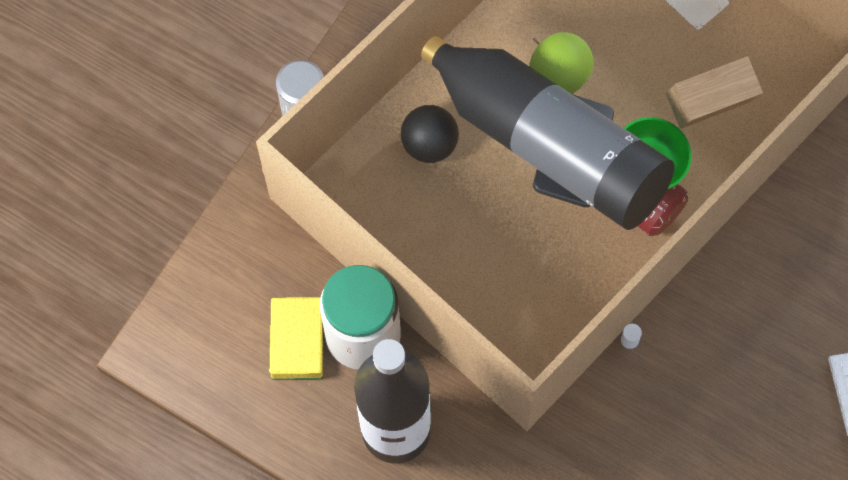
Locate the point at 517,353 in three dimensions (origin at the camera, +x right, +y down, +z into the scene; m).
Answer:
(0.104, 0.126, 2.098)

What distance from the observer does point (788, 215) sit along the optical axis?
7.061ft

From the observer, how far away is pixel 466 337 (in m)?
1.95

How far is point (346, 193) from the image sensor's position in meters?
2.16

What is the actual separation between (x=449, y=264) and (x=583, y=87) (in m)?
0.27

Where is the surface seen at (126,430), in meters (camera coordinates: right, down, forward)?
(-0.441, 0.282, 2.792)

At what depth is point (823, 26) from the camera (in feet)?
7.24

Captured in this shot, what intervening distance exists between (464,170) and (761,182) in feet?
1.11

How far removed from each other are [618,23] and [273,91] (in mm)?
876

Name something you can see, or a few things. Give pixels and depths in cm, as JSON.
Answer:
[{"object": "cap", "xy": [631, 336], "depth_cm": 207.5}, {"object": "sponge", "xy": [296, 339], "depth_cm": 207.7}]

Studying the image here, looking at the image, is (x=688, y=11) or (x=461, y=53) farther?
(x=688, y=11)

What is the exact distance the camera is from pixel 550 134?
2.00m

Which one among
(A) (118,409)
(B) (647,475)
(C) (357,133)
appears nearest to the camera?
(B) (647,475)

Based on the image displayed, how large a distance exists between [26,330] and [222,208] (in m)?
0.80

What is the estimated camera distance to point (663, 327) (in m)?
2.11

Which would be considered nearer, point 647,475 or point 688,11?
point 647,475

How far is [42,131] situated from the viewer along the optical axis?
2.95 meters

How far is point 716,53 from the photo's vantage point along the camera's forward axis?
7.275 ft
